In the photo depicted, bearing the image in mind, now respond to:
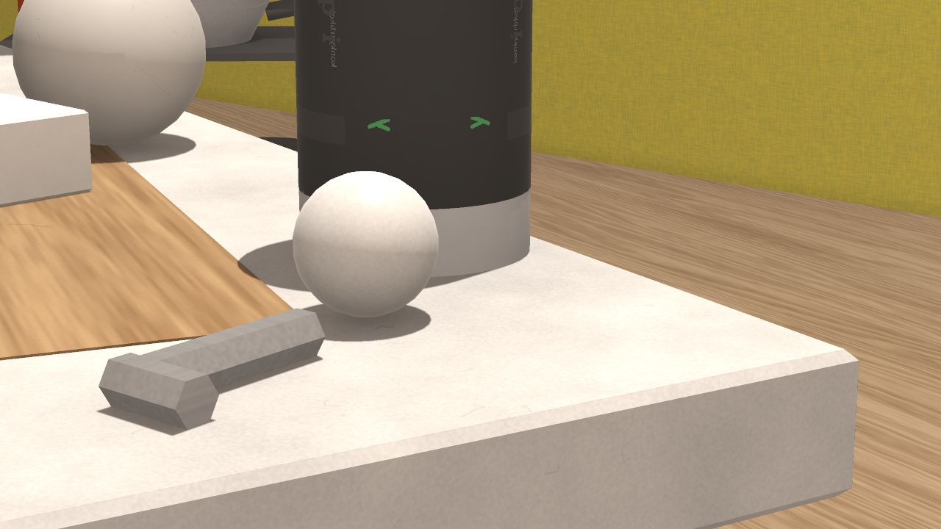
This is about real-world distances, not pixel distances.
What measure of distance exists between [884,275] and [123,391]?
286.4 cm

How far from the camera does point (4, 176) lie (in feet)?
1.455

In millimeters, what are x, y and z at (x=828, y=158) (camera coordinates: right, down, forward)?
(746, -221, 3641)

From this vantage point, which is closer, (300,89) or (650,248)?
(300,89)

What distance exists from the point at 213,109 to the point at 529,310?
4.499 m

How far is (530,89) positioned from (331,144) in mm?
47

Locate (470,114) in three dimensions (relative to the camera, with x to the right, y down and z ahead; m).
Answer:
(0.000, -0.032, 0.373)

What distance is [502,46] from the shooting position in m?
0.375

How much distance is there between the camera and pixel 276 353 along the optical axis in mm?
311

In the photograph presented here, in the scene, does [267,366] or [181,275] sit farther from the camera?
[181,275]

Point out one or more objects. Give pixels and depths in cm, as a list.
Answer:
- hex key (215, 357): 30.1 cm

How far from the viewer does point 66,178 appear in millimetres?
456

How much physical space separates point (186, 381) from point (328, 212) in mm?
62

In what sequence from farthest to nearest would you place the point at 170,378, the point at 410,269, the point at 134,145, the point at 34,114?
the point at 134,145 → the point at 34,114 → the point at 410,269 → the point at 170,378

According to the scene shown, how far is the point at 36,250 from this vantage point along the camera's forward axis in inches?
15.76

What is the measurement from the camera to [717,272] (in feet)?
10.071

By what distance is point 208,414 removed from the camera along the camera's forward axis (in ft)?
0.942

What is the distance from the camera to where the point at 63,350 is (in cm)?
32.5
